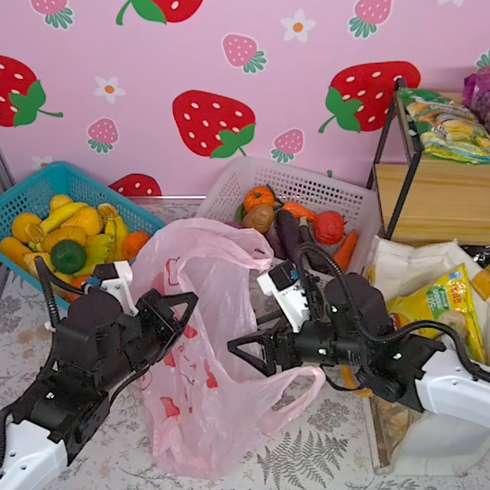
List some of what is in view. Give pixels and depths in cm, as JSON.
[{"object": "red bell pepper", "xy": [329, 227], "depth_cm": 110.9}, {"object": "green yellow snack bag", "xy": [448, 131], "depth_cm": 79.9}, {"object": "small orange pumpkin", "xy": [257, 196], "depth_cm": 118.6}, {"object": "green lime", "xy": [69, 257], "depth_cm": 101.1}]
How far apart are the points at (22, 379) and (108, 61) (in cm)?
62.3
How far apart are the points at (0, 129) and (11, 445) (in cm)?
81.2
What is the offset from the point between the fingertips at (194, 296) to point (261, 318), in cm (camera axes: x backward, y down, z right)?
-0.8, 3.3, 9.9
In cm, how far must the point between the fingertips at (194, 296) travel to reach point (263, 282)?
11.4
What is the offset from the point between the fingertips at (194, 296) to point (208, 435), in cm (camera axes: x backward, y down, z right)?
-1.7, 20.9, 2.0
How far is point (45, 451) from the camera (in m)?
0.52
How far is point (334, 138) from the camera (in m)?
1.16
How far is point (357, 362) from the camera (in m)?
0.67
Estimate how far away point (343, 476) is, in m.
0.85
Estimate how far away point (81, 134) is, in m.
1.14
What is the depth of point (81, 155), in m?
1.19
